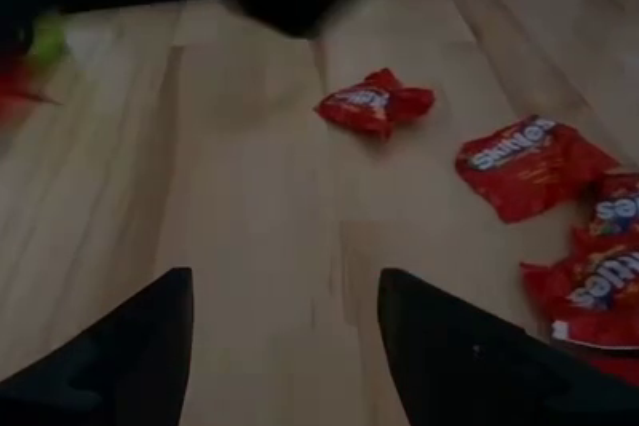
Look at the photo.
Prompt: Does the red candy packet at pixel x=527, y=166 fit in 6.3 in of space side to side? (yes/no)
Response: Yes.

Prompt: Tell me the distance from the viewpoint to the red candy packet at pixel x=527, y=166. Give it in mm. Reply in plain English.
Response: Seen from the camera, the red candy packet at pixel x=527, y=166 lies at a depth of 309 mm.

